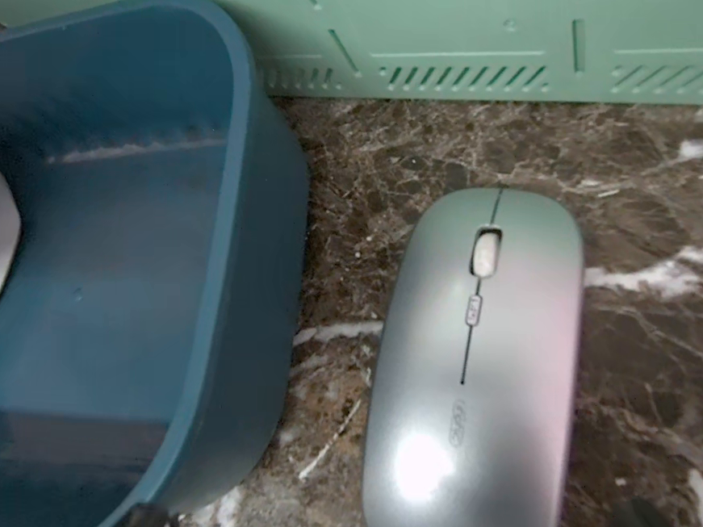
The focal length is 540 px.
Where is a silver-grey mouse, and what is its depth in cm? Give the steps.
Position in the image: (480, 336)
Edges: (372, 383), (571, 405)
Size in pixels = sqrt((571 - 372)^2 + (405 - 383)^2) = 200 px
Physical size: about 5.5 cm
Depth = focal length * physical size / size in pixels = 540 * 5.5 / 200 = 14.8 cm
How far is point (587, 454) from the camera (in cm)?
15.6
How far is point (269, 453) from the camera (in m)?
0.189
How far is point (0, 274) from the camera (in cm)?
25.4
